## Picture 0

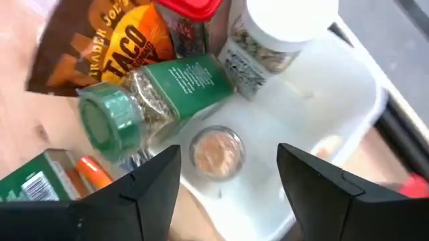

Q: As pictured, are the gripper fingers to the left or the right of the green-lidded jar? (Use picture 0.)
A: Right
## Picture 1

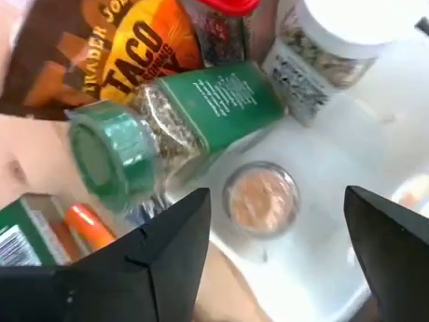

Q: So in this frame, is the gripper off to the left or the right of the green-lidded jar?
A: Right
